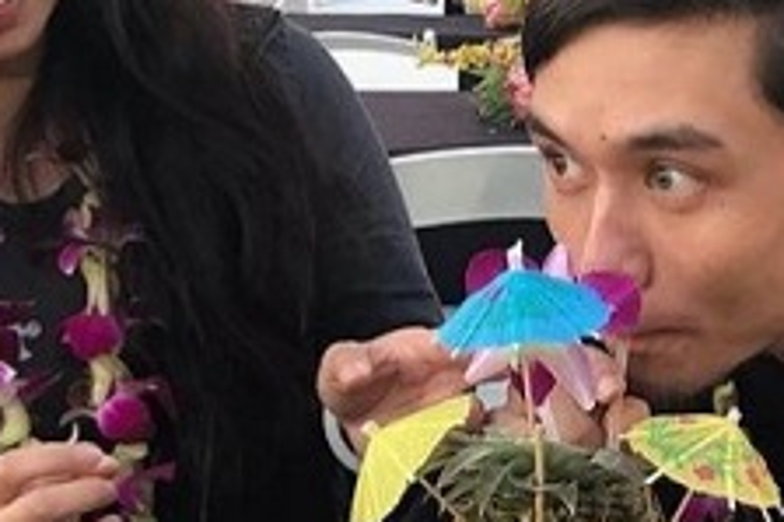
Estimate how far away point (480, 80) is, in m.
4.12
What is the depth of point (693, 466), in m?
0.92
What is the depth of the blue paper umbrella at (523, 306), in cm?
97.0
